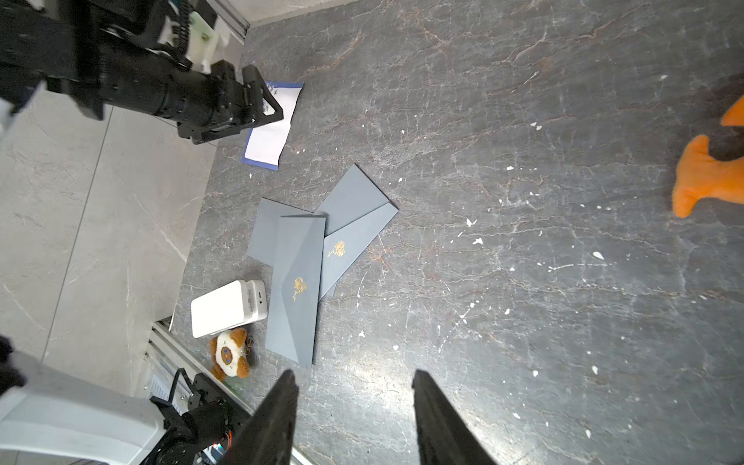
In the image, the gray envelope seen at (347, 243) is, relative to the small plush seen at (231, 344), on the right.
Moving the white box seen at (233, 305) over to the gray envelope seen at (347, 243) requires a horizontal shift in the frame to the right.
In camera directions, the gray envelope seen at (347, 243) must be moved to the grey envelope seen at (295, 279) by 3.5 inches to the left, 2.3 inches down and 1.4 inches forward.
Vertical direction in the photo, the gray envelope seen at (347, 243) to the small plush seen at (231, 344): down.
